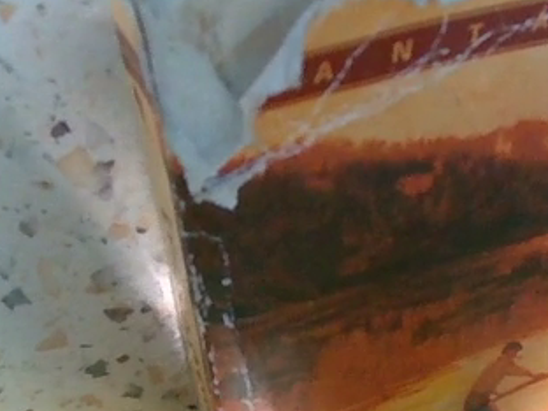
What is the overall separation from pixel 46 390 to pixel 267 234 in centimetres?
4.0

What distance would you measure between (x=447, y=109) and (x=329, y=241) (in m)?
0.016

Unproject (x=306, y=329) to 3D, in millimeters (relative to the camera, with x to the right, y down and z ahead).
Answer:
(3, 12, 68)

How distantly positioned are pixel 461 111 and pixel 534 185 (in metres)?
0.013

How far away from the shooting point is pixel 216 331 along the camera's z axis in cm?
6.5

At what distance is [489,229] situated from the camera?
0.068m

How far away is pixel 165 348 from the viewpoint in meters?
0.086

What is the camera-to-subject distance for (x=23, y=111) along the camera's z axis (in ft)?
0.223

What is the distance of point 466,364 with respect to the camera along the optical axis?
76 mm

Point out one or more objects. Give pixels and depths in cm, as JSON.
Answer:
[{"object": "cover", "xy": [515, 211], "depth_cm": 6.8}]

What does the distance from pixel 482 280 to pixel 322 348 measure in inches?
0.73

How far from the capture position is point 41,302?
7.8cm

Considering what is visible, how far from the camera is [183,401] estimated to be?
0.297ft

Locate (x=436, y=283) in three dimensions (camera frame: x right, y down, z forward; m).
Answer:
(0.017, 0.008, 0.069)

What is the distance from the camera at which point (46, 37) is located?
0.066 metres
